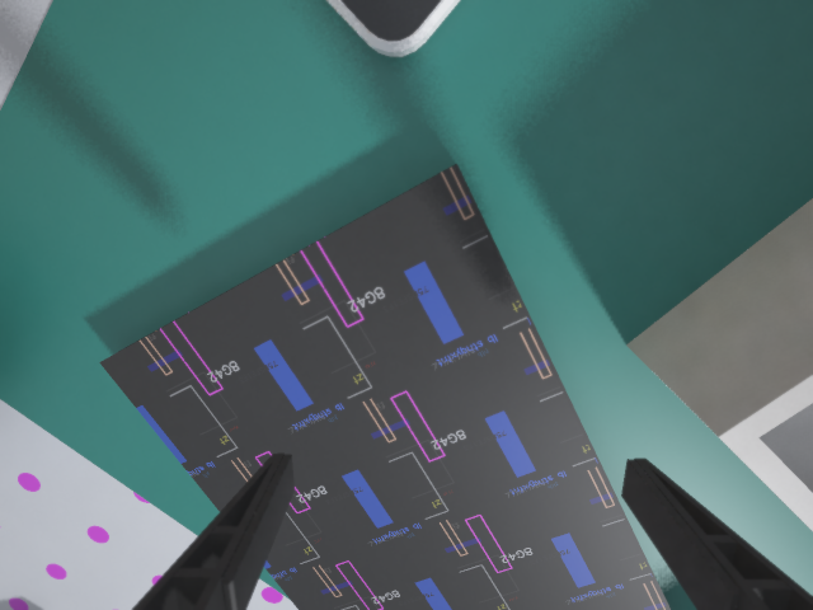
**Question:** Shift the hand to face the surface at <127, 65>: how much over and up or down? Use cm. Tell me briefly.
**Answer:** About 9.1 cm left and 10.0 cm up.

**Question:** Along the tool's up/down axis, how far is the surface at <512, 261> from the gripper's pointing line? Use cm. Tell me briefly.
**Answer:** Roughly 4.6 cm up.

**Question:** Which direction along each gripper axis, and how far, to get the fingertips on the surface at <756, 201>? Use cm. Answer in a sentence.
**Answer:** The surface at <756, 201> is 8.4 cm right, 6.3 cm up and 3.4 cm forward.

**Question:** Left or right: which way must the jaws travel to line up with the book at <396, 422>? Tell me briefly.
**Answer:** The book at <396, 422>? left.

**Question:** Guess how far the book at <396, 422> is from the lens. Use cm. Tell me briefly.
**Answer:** 13.8 cm from the camera.

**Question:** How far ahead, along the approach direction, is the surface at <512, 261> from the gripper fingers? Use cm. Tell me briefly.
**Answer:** 3.9 cm.

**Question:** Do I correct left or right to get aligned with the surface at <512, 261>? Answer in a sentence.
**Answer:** I'm going with right.

